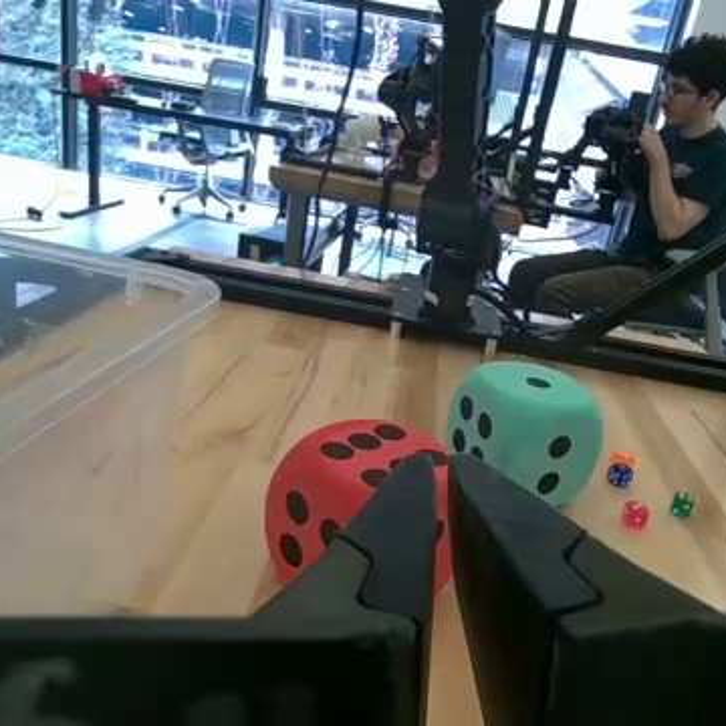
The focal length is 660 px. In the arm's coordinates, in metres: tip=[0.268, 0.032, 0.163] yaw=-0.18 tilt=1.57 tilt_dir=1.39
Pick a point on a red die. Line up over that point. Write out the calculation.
Red die: pixel (341, 495)
Where the gripper would land: below the image
Gap right in the image ≈ -0.015 m
Gap up in the image ≈ 0.162 m
Image right, in the arm's axes = (cos(yaw), sin(yaw)) = (cos(-0.18), sin(-0.18)) = (0.984, -0.179)
Image up, in the arm's axes = (-sin(yaw), cos(yaw)) = (0.179, 0.984)
Move = gap right × image right + gap up × image up = -0.015 × (0.984, -0.179) + 0.162 × (0.179, 0.984) = (0.014, 0.162) m
Target = tip + move = (0.268, 0.032) + (0.014, 0.162) = (0.282, 0.194) m
Distance to move = √(0.014² + 0.162²) = 0.163 m
Lined up before the move (within 0.02 m)? 0.163 ≥ 0.02, so no
